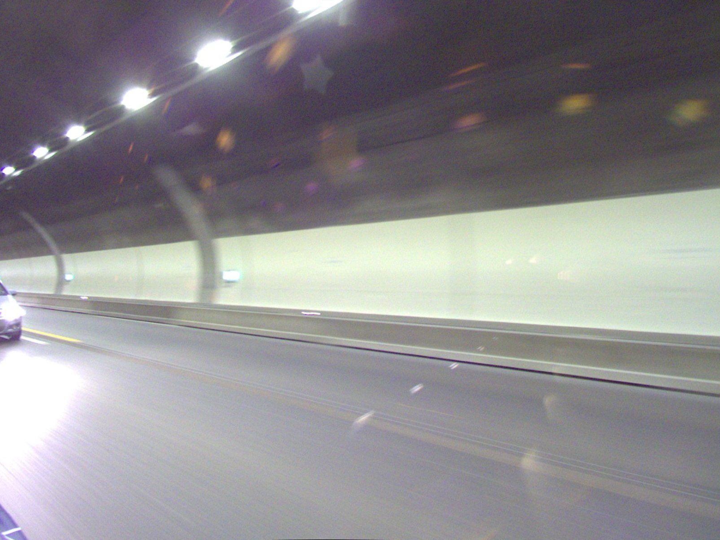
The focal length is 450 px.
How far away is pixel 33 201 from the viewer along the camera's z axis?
28.4 m

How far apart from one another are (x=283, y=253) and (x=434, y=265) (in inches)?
264

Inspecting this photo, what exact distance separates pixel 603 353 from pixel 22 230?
40.8m

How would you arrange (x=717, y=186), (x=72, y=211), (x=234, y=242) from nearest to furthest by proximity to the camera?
(x=717, y=186) → (x=234, y=242) → (x=72, y=211)

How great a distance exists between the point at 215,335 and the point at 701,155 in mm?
11064

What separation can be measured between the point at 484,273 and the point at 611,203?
137 inches

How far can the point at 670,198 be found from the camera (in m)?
10.1

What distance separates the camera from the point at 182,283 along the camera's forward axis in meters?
22.4

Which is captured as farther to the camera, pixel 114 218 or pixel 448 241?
pixel 114 218

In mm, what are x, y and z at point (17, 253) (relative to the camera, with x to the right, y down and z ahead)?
(-30660, -1471, 38265)

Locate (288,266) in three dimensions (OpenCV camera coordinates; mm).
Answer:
(-2861, -138, 17655)

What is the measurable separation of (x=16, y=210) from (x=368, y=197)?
30.2 metres

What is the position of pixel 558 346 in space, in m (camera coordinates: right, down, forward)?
(2.76, 1.04, 6.47)

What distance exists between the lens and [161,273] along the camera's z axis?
23.8m

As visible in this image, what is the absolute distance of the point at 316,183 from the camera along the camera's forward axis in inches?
604

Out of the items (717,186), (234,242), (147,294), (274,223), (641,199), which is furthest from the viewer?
(147,294)

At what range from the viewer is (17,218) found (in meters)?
32.3

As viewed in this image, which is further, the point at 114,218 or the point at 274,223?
the point at 114,218

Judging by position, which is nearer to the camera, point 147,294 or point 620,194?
point 620,194

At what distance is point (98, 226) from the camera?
2641cm

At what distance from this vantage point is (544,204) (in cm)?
1164

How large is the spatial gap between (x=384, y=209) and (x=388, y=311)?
3.16 m

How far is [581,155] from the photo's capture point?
10679mm
